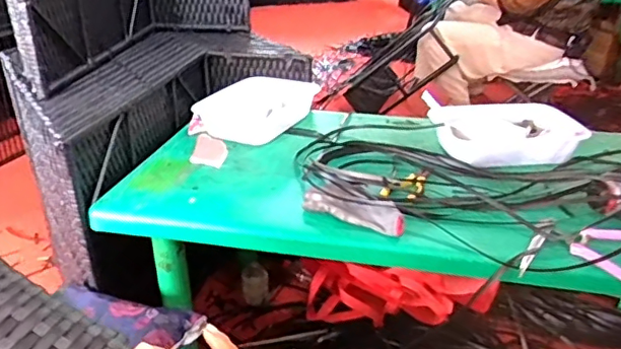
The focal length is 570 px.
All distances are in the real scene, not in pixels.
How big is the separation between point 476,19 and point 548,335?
55.77 inches

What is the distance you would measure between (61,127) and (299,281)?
785 mm

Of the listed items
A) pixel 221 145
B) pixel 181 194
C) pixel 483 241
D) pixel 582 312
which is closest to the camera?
pixel 483 241

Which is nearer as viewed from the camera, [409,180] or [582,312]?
[409,180]

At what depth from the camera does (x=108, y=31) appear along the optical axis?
137.2cm

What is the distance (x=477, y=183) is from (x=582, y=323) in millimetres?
602

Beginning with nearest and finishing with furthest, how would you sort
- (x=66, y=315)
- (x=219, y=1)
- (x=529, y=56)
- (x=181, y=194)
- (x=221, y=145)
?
(x=66, y=315) < (x=181, y=194) < (x=221, y=145) < (x=219, y=1) < (x=529, y=56)

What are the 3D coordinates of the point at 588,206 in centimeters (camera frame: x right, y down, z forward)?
(46.4, 5.3, 95.2)

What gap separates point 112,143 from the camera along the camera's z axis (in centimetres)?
110.4

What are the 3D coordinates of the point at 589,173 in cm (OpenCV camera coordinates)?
(48.7, -0.1, 99.6)

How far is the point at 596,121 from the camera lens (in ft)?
8.327

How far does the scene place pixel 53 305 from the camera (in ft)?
1.334

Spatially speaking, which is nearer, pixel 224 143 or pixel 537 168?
pixel 537 168

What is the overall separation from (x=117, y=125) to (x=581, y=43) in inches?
82.02

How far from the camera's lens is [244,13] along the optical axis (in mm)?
1598

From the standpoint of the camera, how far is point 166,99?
1315 millimetres

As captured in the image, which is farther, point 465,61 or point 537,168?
point 465,61

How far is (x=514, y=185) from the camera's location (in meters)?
1.040

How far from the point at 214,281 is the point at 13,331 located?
114.4 centimetres

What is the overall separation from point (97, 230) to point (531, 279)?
2.392 ft

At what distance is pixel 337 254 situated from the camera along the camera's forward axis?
93.1cm

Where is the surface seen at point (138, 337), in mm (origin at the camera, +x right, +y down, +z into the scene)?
(-306, 290, 1014)

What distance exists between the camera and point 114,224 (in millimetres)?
1009
